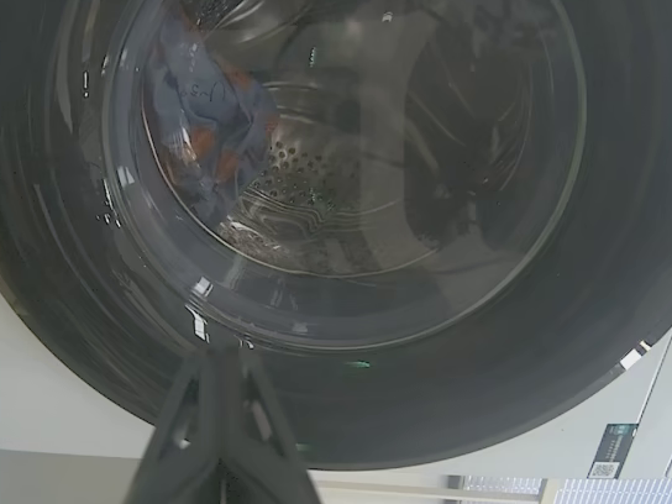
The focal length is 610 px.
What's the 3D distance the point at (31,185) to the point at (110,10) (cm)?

About 11.3 centimeters, straight-line.

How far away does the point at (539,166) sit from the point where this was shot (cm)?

37.9 centimeters or so.

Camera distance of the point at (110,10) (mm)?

Its depth is about 323 millimeters.

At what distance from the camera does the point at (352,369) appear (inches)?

Somewhere near 16.9 inches.

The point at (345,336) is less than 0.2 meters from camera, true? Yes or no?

No.

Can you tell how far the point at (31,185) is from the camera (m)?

0.338 meters.

